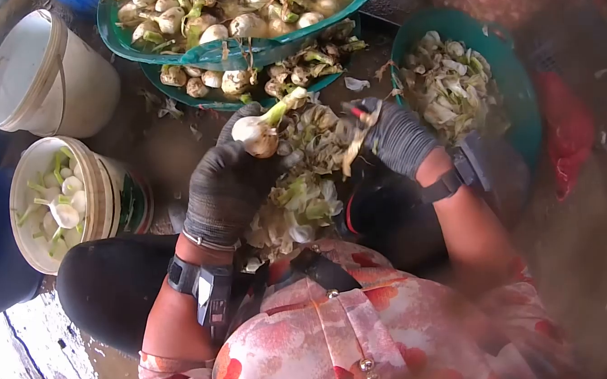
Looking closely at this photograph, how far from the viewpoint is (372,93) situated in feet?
2.46

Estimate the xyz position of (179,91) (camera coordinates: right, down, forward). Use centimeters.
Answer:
(-27.2, -22.4, 55.2)

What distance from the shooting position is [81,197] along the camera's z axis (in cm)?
43.7

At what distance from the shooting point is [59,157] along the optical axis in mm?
469

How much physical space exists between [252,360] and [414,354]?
131mm

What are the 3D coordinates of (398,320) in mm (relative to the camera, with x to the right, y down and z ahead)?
(83, 110, 209)

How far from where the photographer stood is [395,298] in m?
0.23

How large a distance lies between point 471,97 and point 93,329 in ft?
2.99

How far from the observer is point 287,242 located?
0.69 meters

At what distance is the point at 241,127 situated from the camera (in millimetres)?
289

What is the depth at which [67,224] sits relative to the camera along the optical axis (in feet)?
1.30

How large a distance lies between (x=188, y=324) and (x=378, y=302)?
20.1 centimetres

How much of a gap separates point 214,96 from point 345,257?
1.433 feet

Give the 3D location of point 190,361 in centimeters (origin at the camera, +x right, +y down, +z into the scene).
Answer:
(-12.4, 19.5, 25.2)

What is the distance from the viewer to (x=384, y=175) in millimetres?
607

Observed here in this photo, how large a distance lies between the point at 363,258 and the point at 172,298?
25.3cm

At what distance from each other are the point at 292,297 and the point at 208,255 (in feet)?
0.35

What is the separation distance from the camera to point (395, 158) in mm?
321
